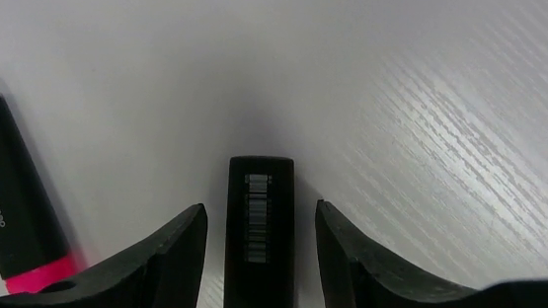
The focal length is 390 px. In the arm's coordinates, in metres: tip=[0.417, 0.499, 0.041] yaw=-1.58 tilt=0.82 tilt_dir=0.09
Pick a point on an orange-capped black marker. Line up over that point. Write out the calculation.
Orange-capped black marker: at (258, 286)
Spot straight below the gripper: (260, 210)
Gap right in the picture ≈ 0.001 m
Gap up in the picture ≈ -0.024 m
Picture right, in the arm's axes = (cos(yaw), sin(yaw)) = (cos(-1.58), sin(-1.58)) = (-0.009, -1.000)
Picture up, in the arm's axes = (-sin(yaw), cos(yaw)) = (1.000, -0.009)
Move = gap right * picture right + gap up * picture up = 0.001 * (-0.009, -1.000) + (-0.024) * (1.000, -0.009) = (-0.024, -0.001) m
Goal = tip + move = (0.417, 0.499) + (-0.024, -0.001) = (0.393, 0.498) m
Length of the move = sqrt((-0.024)^2 + (-0.001)^2) = 0.024 m
Lined up already (within 0.02 m)? 0.024 >= 0.02, so no
